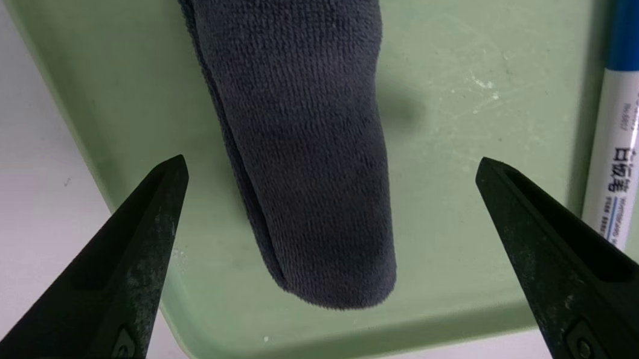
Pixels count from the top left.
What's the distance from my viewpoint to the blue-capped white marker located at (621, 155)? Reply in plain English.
From the viewpoint of this photo, the blue-capped white marker located at (621, 155) is 150 mm away.
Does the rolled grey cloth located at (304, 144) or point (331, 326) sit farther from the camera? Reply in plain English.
Comparing how far the rolled grey cloth located at (304, 144) and point (331, 326) are from the camera, the farther is point (331, 326).
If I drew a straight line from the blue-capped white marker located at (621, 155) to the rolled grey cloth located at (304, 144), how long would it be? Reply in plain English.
The distance from the blue-capped white marker located at (621, 155) to the rolled grey cloth located at (304, 144) is 124 mm.
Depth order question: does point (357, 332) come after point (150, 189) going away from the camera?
yes
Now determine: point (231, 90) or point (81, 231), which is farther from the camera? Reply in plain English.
Comparing how far point (231, 90) and point (81, 231) are from the camera, the farther is point (81, 231).
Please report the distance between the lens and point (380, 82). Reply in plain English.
By my estimate, point (380, 82) is 147 mm from the camera.
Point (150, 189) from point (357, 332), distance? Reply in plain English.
Between point (150, 189) and point (357, 332), the distance is 138 mm.
